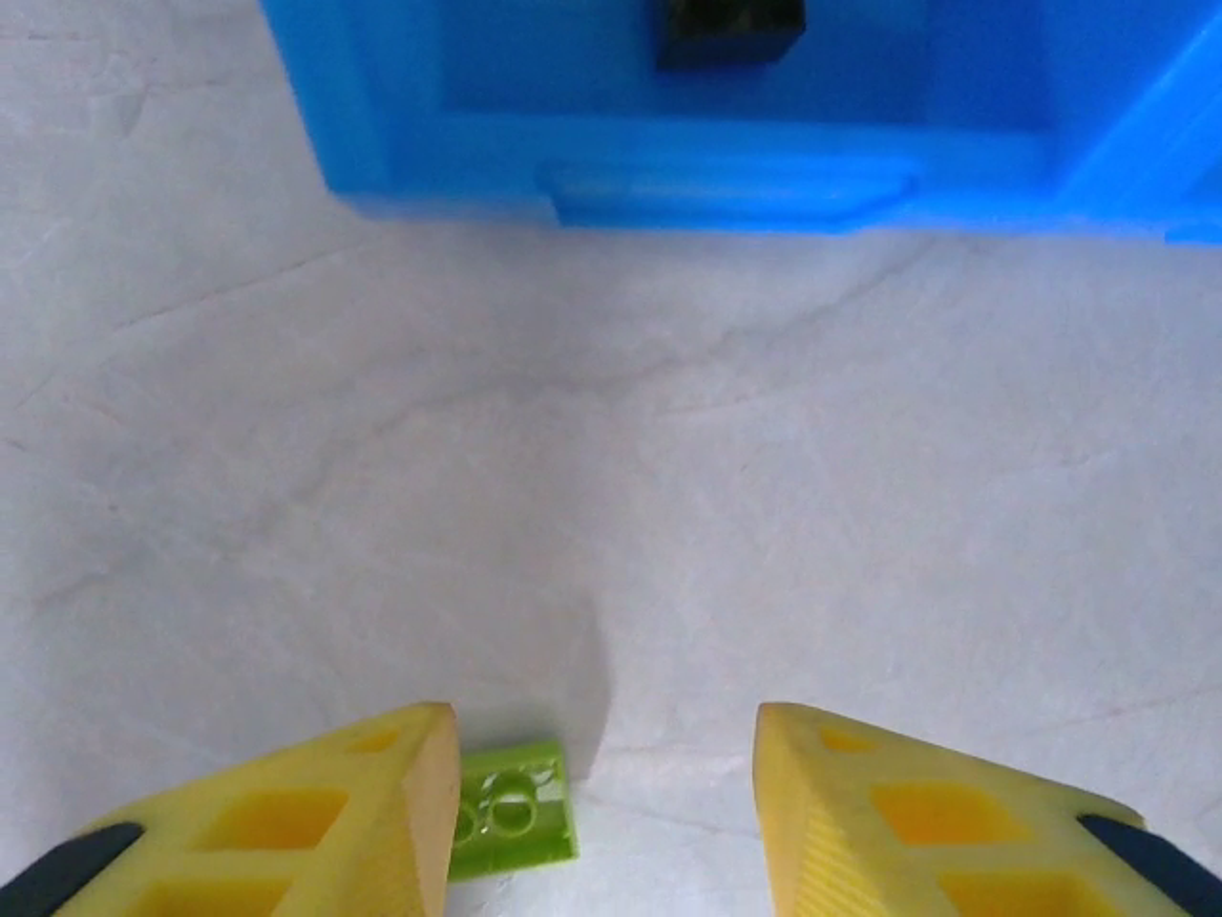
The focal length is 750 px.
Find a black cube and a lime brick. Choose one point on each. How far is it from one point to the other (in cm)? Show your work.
Black cube: at (726, 29), depth: about 17.0 cm
Lime brick: at (506, 812), depth: about 20.3 cm
Difference across the image: about 20.2 cm
Depth difference = 20.3 - 17.0 = 3.3 cm
Total distance = sqrt(difference across the image^2 + depth difference^2) = sqrt(20.2^2 + 3.3^2) = 20.5 cm
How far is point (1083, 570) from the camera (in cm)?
21.9
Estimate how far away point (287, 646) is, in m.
0.203
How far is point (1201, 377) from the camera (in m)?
0.214
